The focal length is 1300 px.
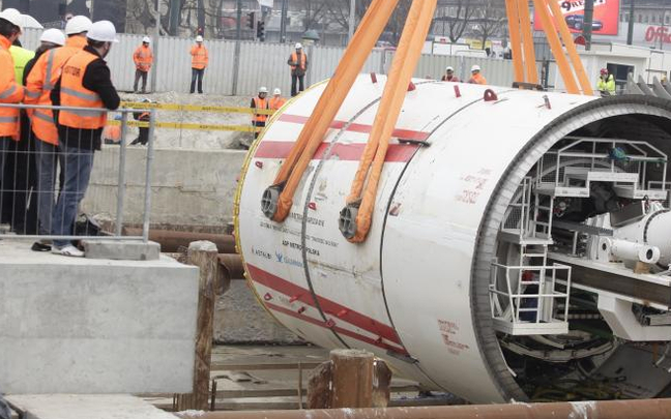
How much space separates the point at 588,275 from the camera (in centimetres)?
1149

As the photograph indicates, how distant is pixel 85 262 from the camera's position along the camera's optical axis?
360 inches

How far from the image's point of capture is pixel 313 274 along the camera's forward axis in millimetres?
13046

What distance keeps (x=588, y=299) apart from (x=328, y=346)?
123 inches

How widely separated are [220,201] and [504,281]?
11.0m

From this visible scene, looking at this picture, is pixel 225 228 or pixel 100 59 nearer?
pixel 100 59

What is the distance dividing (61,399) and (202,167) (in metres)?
13.3

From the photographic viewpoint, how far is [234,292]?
17.4m

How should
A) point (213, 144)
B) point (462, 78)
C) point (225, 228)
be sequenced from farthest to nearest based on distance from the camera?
point (462, 78)
point (213, 144)
point (225, 228)

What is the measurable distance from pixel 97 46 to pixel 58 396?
112 inches

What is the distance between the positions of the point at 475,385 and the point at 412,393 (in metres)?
3.86

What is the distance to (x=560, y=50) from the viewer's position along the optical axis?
562 inches

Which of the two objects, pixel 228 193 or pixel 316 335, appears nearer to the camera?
pixel 316 335

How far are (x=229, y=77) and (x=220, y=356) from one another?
76.0 feet

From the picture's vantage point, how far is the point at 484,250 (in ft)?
35.3

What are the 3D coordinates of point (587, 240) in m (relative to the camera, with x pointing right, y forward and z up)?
(2.28, 11.76, -0.28)

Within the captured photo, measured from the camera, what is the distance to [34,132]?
1019cm

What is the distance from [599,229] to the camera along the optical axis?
11559 mm

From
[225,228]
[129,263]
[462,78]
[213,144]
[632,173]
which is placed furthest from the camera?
[462,78]

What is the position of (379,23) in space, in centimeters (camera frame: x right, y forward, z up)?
(45, 1333, 192)

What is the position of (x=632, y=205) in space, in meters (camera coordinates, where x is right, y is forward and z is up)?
(2.73, 11.93, 0.04)

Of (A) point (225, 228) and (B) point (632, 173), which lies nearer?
(B) point (632, 173)

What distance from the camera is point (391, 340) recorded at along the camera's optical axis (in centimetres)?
1211
